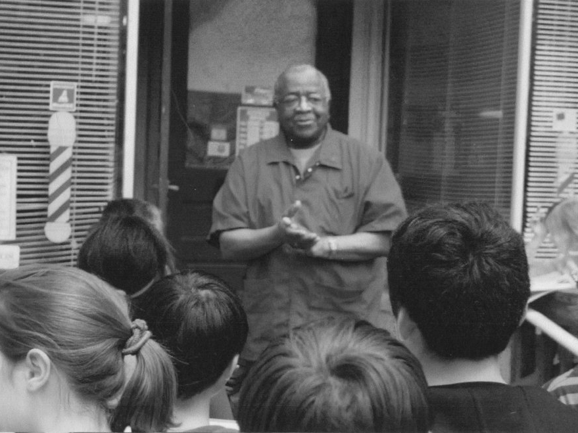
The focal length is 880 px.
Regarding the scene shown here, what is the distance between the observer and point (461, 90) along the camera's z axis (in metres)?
4.64

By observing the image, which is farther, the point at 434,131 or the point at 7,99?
the point at 434,131

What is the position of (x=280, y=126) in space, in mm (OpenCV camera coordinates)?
(-35, -365, 3589)

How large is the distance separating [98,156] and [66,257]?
0.45 m

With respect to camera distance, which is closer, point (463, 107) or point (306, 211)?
point (306, 211)

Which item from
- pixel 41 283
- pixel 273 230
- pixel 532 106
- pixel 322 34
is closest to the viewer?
pixel 41 283

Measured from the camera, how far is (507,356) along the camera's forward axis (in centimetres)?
403

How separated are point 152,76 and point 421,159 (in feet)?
5.00

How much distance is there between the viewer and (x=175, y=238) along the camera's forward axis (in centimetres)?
488

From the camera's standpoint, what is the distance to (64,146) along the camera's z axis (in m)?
3.72

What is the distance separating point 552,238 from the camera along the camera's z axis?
403 cm

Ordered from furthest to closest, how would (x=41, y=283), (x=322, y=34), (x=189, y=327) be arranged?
(x=322, y=34) > (x=189, y=327) > (x=41, y=283)

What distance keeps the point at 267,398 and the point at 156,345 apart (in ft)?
1.75

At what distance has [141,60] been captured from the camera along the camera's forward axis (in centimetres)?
470

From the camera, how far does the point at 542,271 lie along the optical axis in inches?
158

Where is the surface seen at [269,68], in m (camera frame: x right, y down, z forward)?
(-0.10, -0.79, 4.72)

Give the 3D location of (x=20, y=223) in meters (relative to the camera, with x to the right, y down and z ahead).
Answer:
(-1.11, 0.03, 3.68)

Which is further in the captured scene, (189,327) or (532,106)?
(532,106)

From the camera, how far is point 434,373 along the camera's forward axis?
5.90 ft

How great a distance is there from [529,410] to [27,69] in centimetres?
267

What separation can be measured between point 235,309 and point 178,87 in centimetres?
274

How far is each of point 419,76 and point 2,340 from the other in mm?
3522

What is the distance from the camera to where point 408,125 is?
4938 millimetres
